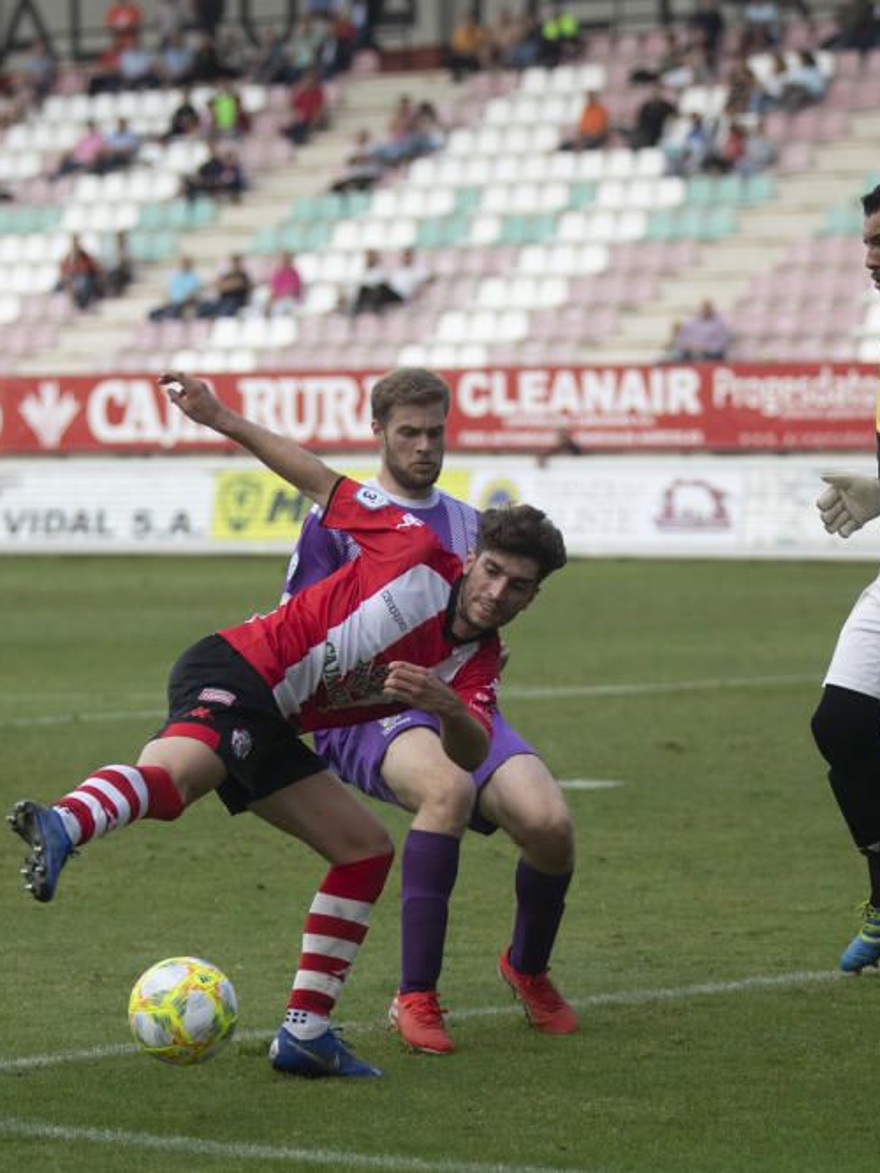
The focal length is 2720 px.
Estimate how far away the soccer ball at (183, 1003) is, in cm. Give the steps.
Opposite edges: (128, 1009), (239, 1009)
True size: about 26.5 cm
Size in the image = 239 - 128 = 111 px
Depth = focal length * true size / size in the image = 2720 * 26.5 / 111 = 649.4 cm
